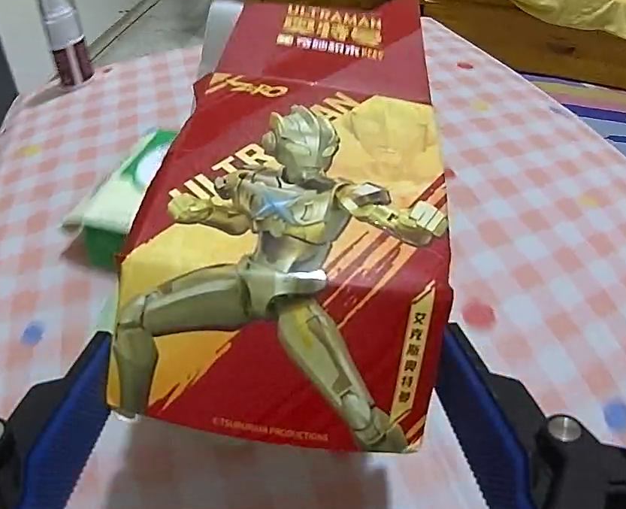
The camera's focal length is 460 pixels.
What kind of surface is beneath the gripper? Beneath the gripper is a surface covered with a pink and white checked cloth.
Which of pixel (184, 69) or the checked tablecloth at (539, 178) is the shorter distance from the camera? The checked tablecloth at (539, 178).
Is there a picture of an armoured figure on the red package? Yes, the red package shows an armoured figure.
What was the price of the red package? The price of the red package cannot be determined from the photo.
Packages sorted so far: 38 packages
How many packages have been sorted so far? 38 packages.
